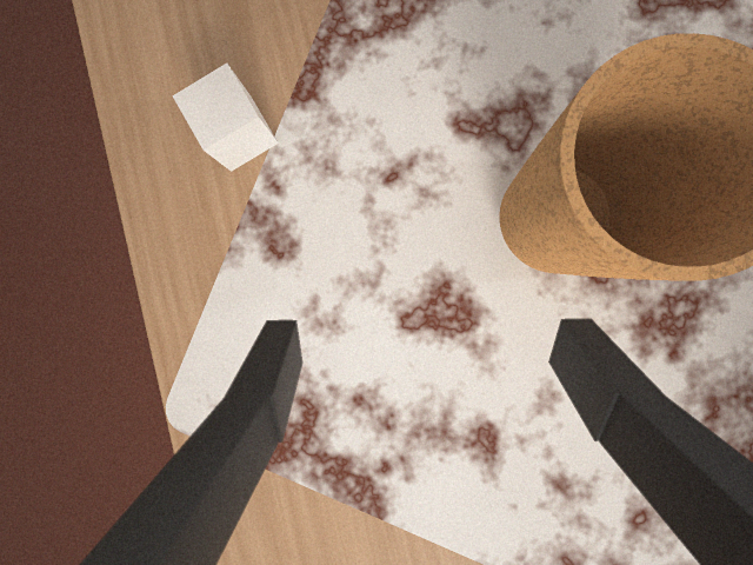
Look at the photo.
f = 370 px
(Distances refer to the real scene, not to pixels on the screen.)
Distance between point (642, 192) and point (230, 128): 236 millimeters
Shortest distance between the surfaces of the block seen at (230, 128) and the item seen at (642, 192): 149 millimeters
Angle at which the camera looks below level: 87°
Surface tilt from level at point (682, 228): 85°
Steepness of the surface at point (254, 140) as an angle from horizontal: 90°
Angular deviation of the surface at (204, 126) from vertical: 90°
